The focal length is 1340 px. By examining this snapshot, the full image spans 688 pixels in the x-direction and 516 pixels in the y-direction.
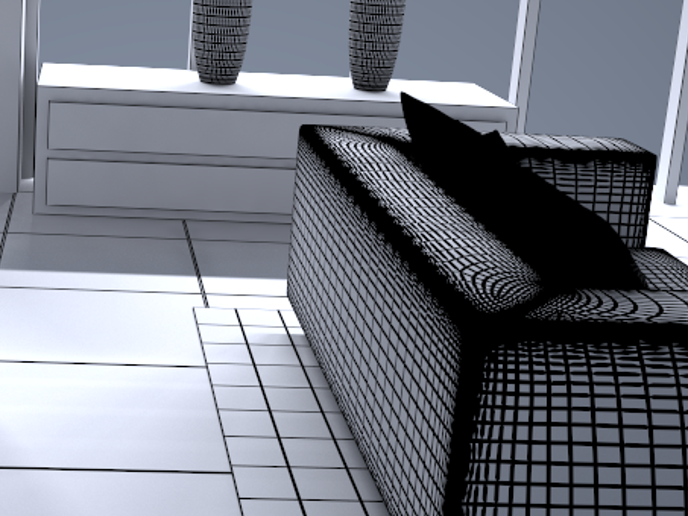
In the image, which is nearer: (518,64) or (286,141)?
(286,141)

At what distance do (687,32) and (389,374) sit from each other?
11.3 ft

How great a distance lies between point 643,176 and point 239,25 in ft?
5.76

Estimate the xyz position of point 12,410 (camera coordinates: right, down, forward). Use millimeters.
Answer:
(-722, 334, 2872)

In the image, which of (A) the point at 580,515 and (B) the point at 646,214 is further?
(B) the point at 646,214

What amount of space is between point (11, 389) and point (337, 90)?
7.17ft

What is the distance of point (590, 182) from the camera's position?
3449 millimetres

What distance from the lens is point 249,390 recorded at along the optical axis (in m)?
3.12

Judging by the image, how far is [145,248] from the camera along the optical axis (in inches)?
167

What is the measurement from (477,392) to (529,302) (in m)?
0.18

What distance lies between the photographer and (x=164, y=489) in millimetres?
2579

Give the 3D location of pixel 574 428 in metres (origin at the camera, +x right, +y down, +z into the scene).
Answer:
(0.34, 0.25, 2.05)

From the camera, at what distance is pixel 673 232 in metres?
5.09

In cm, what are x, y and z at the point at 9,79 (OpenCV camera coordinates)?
(-120, -64, 471)

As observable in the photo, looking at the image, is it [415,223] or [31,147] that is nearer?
[415,223]

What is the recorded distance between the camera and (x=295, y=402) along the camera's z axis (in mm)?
3076

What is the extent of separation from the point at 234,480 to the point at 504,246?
71cm

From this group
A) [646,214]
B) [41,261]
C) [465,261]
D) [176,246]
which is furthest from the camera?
[176,246]

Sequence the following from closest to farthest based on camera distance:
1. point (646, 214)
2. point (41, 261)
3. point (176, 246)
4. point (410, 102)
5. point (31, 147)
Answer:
point (410, 102) < point (646, 214) < point (41, 261) < point (176, 246) < point (31, 147)

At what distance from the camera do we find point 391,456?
239 cm

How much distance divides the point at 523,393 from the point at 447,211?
0.71 metres

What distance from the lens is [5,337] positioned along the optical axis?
3316 millimetres

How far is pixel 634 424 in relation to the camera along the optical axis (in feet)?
6.76
